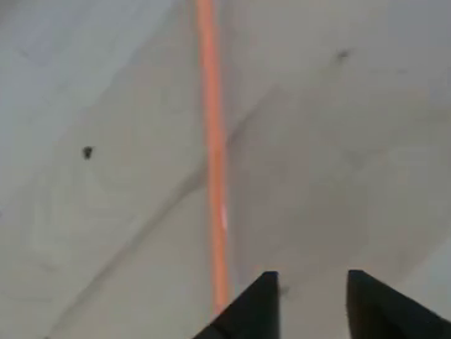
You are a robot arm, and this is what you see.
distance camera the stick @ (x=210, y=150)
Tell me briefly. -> Close to 165mm.
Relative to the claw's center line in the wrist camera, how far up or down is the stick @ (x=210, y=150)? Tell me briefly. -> You need 24mm up.
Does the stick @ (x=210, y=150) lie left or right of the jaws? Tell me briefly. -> left
